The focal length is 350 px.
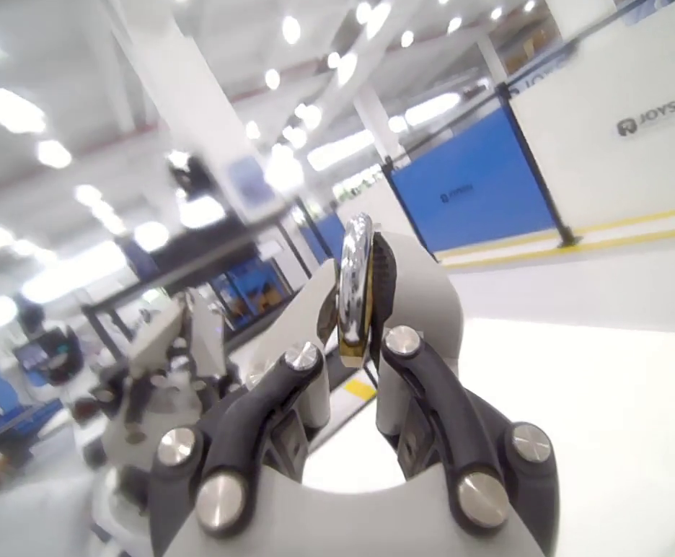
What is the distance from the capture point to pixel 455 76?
515.9 cm

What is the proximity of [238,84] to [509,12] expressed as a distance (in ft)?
12.628

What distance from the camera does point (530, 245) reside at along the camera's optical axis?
98.76 inches

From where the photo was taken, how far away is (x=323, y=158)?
17.023ft

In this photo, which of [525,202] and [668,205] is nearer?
[668,205]

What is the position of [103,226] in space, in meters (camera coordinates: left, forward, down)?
(3.000, 4.509, -0.659)

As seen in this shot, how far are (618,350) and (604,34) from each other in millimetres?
1873

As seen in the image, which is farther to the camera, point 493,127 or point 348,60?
point 348,60

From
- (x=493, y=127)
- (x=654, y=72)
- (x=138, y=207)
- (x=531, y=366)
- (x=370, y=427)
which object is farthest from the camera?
(x=138, y=207)

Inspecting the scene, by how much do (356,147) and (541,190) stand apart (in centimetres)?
358.0

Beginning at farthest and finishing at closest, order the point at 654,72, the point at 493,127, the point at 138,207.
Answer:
the point at 138,207 > the point at 493,127 > the point at 654,72

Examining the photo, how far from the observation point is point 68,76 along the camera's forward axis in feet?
8.962

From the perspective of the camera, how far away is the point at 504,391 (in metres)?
0.501

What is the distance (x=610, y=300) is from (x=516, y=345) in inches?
50.77

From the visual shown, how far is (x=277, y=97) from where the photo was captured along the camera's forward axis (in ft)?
14.066

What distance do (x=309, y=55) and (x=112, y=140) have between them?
237.2 cm

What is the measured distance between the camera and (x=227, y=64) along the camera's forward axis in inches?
134.45

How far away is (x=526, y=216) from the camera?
241.9 cm

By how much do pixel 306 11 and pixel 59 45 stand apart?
2.091 meters

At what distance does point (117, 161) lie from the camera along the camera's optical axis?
12.946 feet

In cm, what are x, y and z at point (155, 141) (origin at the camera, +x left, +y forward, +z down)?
(208.4, 396.0, -155.4)

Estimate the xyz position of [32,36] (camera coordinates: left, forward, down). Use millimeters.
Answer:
(2093, 2250, -1647)
